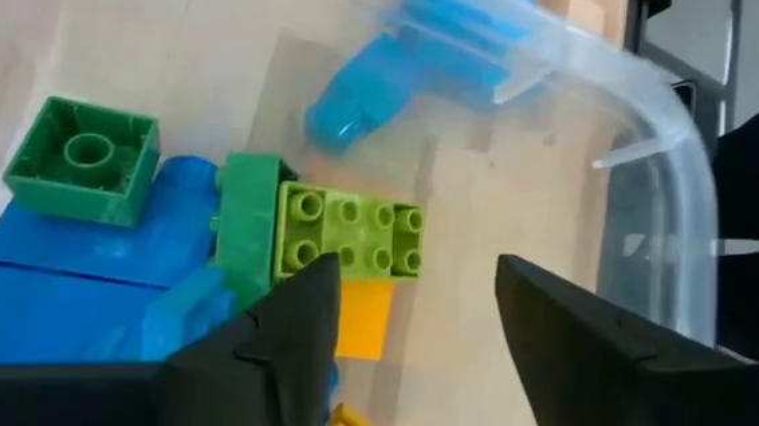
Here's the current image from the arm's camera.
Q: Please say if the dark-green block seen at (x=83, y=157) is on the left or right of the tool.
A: left
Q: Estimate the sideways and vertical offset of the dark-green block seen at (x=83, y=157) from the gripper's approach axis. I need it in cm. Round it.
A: left: 11 and up: 2
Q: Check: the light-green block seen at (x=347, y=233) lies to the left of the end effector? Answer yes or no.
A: yes
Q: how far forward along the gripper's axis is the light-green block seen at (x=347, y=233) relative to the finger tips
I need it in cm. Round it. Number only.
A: 5
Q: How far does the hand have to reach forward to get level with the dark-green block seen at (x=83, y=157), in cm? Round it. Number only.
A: 4
